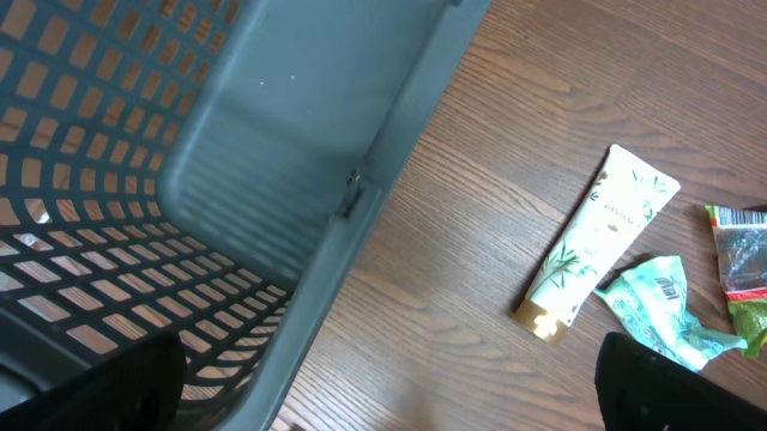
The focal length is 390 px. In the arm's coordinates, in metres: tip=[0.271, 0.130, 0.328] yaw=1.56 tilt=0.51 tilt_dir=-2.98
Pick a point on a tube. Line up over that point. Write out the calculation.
Tube: pixel (632, 190)
Where the gripper would land: (413, 262)
Error right in the image ≈ 0.221 m
Error up in the image ≈ 0.076 m
Image right, in the arm's axes = (cos(yaw), sin(yaw)) = (cos(1.56), sin(1.56)) = (0.011, 1.000)
Image up, in the arm's axes = (-sin(yaw), cos(yaw)) = (-1.000, 0.011)
Move = error right × image right + error up × image up = 0.221 × (0.011, 1.000) + 0.076 × (-1.000, 0.011) = (-0.074, 0.222) m
Goal = tip + move = (0.271, 0.130) + (-0.074, 0.222) = (0.197, 0.352) m
Length of the move = √((-0.074)² + 0.222²) = 0.234 m
Lined up before moving (within 0.02 m)? 0.234 ≥ 0.02, so no
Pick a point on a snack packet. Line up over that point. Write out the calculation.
Snack packet: pixel (645, 297)
Where the gripper would land: (413, 262)
Error right in the image ≈ 0.226 m
Error up in the image ≈ -0.029 m
Image right, in the arm's axes = (cos(yaw), sin(yaw)) = (cos(1.56), sin(1.56)) = (0.011, 1.000)
Image up, in the arm's axes = (-sin(yaw), cos(yaw)) = (-1.000, 0.011)
Move = error right × image right + error up × image up = 0.226 × (0.011, 1.000) + (-0.029) × (-1.000, 0.011) = (0.031, 0.226) m
Goal = tip + move = (0.271, 0.130) + (0.031, 0.226) = (0.302, 0.356) m
Length of the move = √(0.031² + 0.226²) = 0.228 m
Lined up before moving (within 0.02 m)? 0.228 ≥ 0.02, so no
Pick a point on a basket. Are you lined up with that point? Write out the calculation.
Basket: pixel (213, 120)
Where the gripper would land: (413, 262)
Error right in the image ≈ -0.239 m
Error up in the image ≈ 0.164 m
Image right, in the arm's axes = (cos(yaw), sin(yaw)) = (cos(1.56), sin(1.56)) = (0.011, 1.000)
Image up, in the arm's axes = (-sin(yaw), cos(yaw)) = (-1.000, 0.011)
Move = error right × image right + error up × image up = -0.239 × (0.011, 1.000) + 0.164 × (-1.000, 0.011) = (-0.167, -0.237) m
Goal = tip + move = (0.271, 0.130) + (-0.167, -0.237) = (0.104, -0.107) m
Length of the move = √((-0.167)² + (-0.237)²) = 0.290 m
Lined up (within 0.02 m)? 0.290 ≥ 0.02, so no
